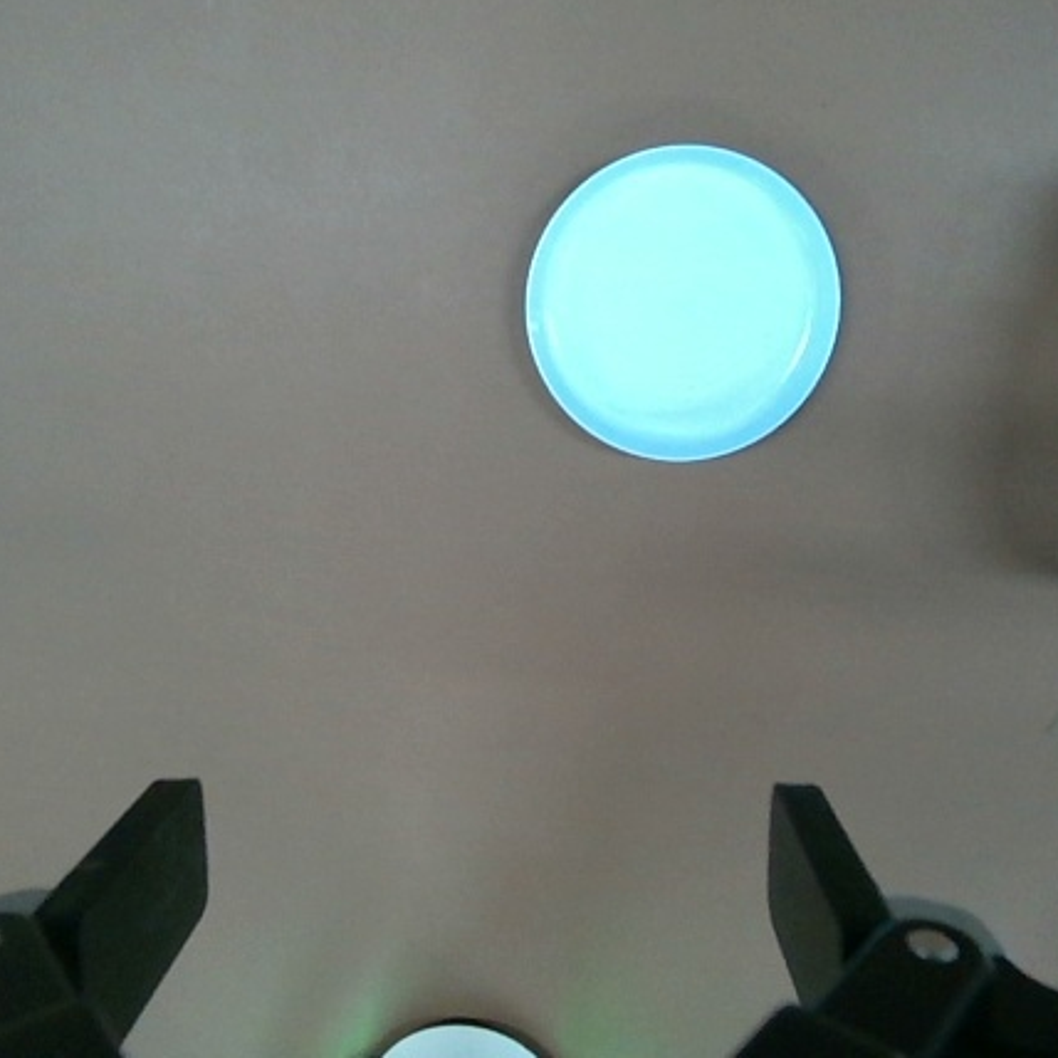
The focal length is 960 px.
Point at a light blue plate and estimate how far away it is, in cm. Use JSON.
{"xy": [683, 280], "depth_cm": 57.9}
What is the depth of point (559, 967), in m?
0.69
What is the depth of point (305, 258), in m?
0.60
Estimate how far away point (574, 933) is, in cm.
68.3
